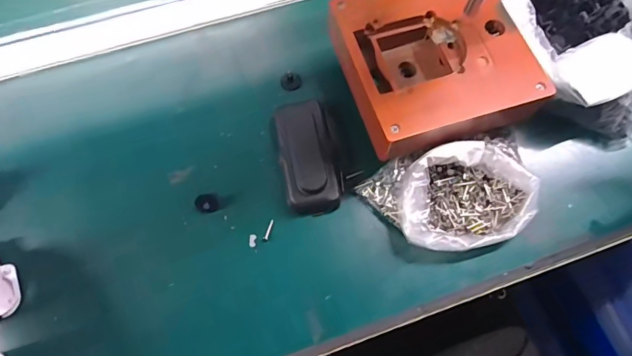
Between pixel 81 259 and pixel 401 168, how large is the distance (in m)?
0.29

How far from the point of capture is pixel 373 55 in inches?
14.69

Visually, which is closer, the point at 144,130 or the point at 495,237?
the point at 495,237

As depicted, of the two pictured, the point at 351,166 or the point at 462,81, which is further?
the point at 351,166

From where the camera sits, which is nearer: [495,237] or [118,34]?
[495,237]

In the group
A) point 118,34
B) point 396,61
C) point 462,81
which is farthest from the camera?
point 118,34

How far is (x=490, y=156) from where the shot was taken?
0.37 m

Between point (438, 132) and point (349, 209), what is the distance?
0.353ft

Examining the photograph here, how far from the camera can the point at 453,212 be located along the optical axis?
0.38 m

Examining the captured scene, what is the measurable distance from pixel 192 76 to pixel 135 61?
62 millimetres

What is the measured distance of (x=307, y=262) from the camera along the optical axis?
376mm

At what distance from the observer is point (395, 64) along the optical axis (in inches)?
15.69

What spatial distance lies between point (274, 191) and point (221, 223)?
0.180 ft

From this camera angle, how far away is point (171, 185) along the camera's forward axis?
1.290ft

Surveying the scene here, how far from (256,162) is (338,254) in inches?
4.49

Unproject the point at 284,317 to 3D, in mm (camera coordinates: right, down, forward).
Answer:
(-27, 118, 366)

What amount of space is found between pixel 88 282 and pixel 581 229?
0.43 m

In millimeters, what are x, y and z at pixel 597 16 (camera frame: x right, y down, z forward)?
(288, -166, 433)

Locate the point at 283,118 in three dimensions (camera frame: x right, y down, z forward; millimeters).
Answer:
(-31, -56, 394)

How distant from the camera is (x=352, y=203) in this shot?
38.6cm

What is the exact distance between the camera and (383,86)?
371mm

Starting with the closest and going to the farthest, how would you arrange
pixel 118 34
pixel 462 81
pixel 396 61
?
1. pixel 462 81
2. pixel 396 61
3. pixel 118 34

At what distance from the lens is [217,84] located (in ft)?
1.43
